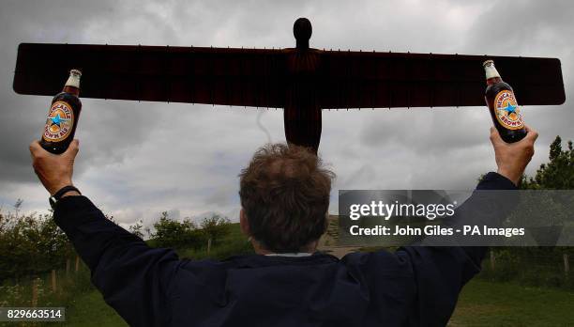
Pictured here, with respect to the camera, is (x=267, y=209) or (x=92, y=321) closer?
(x=267, y=209)

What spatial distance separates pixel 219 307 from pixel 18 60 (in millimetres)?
3123

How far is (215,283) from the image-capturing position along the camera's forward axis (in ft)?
4.05

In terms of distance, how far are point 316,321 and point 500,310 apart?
16.4 metres

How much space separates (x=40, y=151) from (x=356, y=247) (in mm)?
25099

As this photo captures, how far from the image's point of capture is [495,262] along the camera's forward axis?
70.8ft

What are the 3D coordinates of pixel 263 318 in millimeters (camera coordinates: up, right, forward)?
(-429, -66, 1135)

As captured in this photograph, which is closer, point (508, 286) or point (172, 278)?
point (172, 278)

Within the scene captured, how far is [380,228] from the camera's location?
5.28 metres

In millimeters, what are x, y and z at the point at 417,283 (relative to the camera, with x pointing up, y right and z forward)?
(-372, 407, 1270)

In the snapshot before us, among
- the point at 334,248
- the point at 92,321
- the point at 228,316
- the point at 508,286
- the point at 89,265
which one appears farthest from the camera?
the point at 334,248

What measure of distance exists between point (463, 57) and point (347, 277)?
276cm

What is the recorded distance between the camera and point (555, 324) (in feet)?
42.7

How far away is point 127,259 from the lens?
1.29 m

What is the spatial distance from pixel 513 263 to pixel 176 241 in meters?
19.0

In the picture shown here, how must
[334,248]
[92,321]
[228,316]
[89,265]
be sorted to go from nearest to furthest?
[228,316] → [89,265] → [92,321] → [334,248]

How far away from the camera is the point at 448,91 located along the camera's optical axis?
11.7ft

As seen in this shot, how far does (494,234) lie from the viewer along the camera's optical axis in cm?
159

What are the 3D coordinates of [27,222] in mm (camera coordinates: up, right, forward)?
(-3169, -14020, 22078)

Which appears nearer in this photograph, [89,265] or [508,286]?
[89,265]

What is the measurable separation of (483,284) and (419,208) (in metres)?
17.9

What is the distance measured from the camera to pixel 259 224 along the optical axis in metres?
1.42

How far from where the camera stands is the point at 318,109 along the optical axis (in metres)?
3.12
